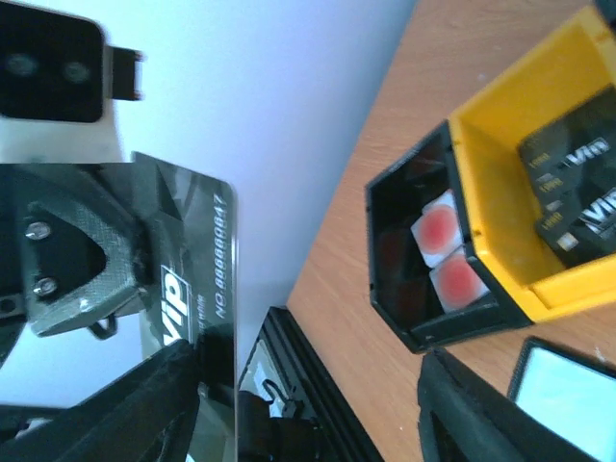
pixel (x=566, y=122) depth beyond pixel (x=200, y=319) - 0.212 m
pixel (x=429, y=90) depth value - 0.504 m
farther target (pixel (x=584, y=368), pixel (x=415, y=367)) - pixel (x=415, y=367)
pixel (x=319, y=240) distance from viewpoint - 0.658 m
3D dist pixel (x=584, y=368) to pixel (x=429, y=90) - 0.379 m
pixel (x=406, y=311) distance from lens - 0.358 m
